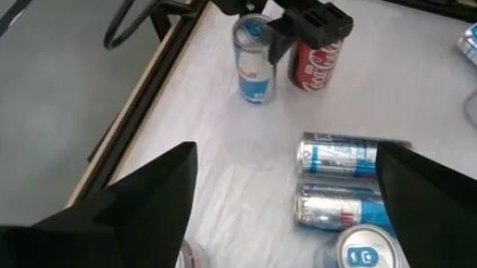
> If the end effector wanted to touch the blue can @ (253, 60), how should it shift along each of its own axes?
Left by 0.9 cm, down by 4.6 cm, forward by 30.1 cm
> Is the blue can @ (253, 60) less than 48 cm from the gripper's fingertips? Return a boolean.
True
